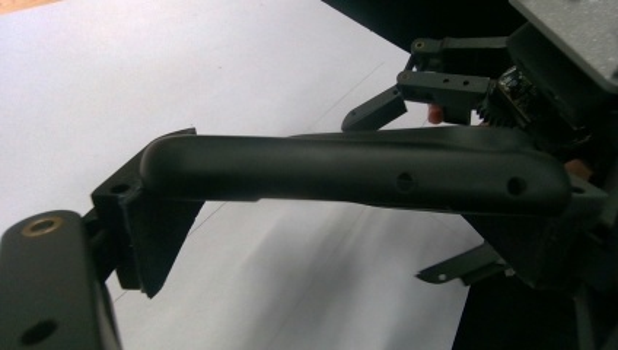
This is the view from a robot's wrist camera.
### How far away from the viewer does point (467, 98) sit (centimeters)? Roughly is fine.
Roughly 17 centimeters from the viewpoint.

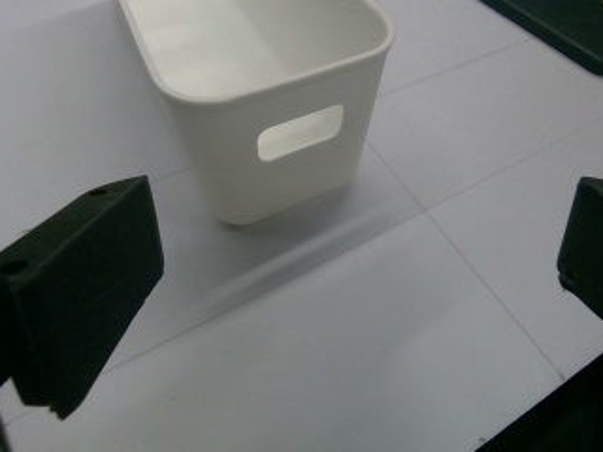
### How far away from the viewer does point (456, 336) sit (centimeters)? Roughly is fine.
Roughly 19 centimeters from the viewpoint.

